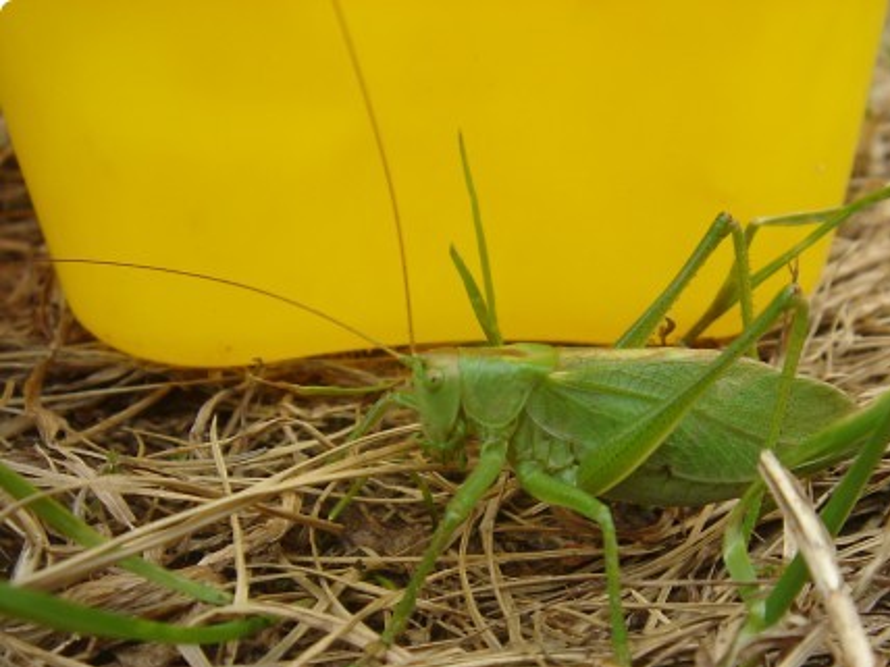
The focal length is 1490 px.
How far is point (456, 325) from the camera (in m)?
0.139
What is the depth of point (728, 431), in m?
0.112
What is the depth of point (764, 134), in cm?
13.4
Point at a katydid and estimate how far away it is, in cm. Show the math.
Pixel: (616, 406)
Edge pixels: (86, 262), (884, 399)
Size in the image = √((884 - 86)² + (399 - 262)²) = 810 px
True size ≈ 6.2 cm
Depth = focal length × true size / size in the image = 1490 × 6.2 / 810 = 11.4 cm
